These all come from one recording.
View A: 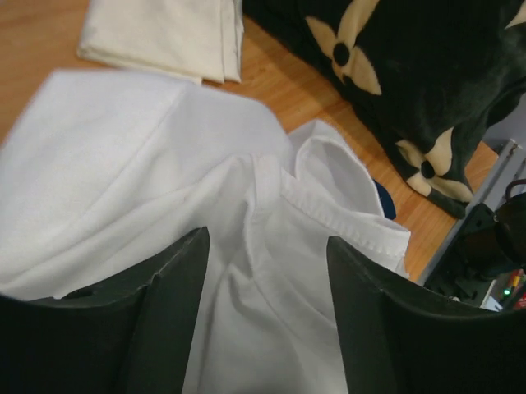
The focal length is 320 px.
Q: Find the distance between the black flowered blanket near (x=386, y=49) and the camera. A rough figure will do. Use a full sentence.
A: Measured from the camera, the black flowered blanket near (x=386, y=49) is 399 mm away.
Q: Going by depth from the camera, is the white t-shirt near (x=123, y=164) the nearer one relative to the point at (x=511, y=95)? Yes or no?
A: yes
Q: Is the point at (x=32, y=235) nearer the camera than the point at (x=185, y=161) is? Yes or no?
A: yes
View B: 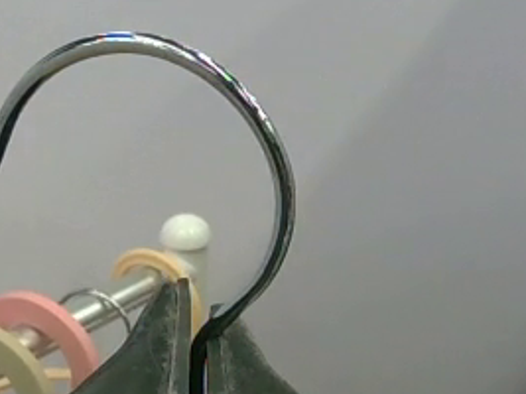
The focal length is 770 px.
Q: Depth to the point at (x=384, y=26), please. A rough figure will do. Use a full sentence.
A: Along the camera's viewing axis, the point at (x=384, y=26) is 678 mm out.
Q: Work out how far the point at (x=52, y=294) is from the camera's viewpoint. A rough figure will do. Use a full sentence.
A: Along the camera's viewing axis, the point at (x=52, y=294) is 603 mm out.
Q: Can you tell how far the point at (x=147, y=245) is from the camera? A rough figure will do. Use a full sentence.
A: Looking through the camera, the point at (x=147, y=245) is about 630 mm away.
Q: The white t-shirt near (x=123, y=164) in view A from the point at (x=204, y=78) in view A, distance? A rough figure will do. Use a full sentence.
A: In the real scene, the white t-shirt near (x=123, y=164) in view A and the point at (x=204, y=78) in view A are separated by 362 mm, point to point.
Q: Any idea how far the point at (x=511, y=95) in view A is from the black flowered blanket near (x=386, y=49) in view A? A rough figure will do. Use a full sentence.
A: The distance of the point at (x=511, y=95) in view A from the black flowered blanket near (x=386, y=49) in view A is about 188 mm.
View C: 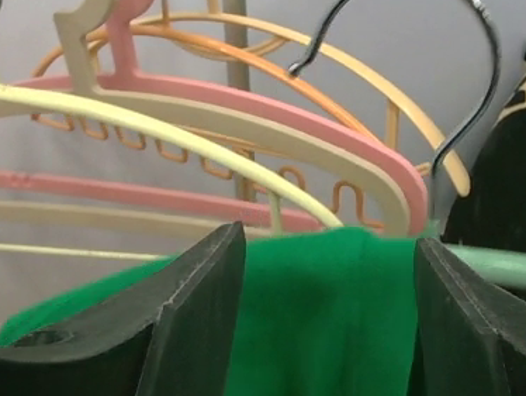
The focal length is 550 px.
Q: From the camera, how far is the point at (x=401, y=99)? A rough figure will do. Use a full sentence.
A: The point at (x=401, y=99) appears at a camera distance of 376 mm.
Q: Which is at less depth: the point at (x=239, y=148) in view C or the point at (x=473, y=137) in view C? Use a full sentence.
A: Measured from the camera, the closer of the point at (x=239, y=148) in view C and the point at (x=473, y=137) in view C is the point at (x=239, y=148) in view C.
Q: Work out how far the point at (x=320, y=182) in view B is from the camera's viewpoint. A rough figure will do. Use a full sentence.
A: The estimated depth of the point at (x=320, y=182) in view B from the camera is 690 mm.
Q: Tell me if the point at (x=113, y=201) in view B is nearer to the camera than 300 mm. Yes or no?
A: no
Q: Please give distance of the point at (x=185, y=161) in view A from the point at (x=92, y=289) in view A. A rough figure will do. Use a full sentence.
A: The segment joining the point at (x=185, y=161) in view A and the point at (x=92, y=289) in view A has a length of 77 mm.
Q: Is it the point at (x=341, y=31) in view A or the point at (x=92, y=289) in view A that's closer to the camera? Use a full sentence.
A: Of the two, the point at (x=341, y=31) in view A and the point at (x=92, y=289) in view A, the one nearest the camera is the point at (x=92, y=289) in view A.
